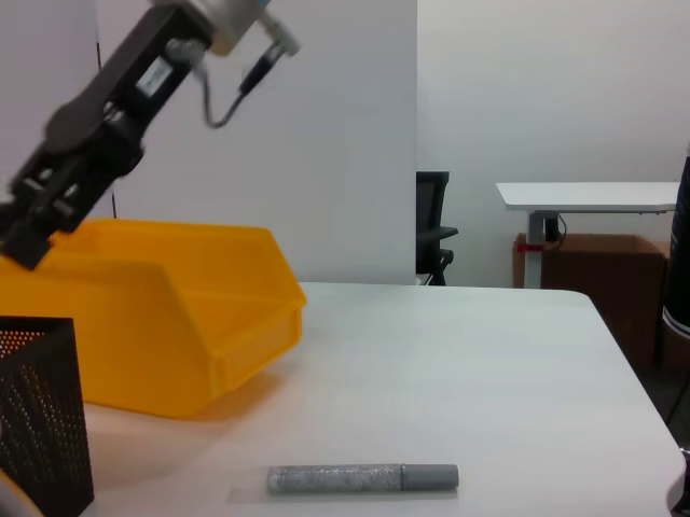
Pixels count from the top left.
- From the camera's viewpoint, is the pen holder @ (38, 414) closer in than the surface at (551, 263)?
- Yes
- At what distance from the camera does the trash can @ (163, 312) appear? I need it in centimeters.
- Measured from the camera, the trash can @ (163, 312) is 44.2 cm away.
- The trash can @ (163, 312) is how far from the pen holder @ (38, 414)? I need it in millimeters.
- Going straight from the pen holder @ (38, 414) to the trash can @ (163, 312) covers 126 mm.
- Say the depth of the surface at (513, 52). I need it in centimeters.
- The surface at (513, 52) sits 254.9 cm from the camera.
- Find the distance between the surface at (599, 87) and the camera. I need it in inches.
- From the viewpoint of this photo, the surface at (599, 87) is 99.8 in away.
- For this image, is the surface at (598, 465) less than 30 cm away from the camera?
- No
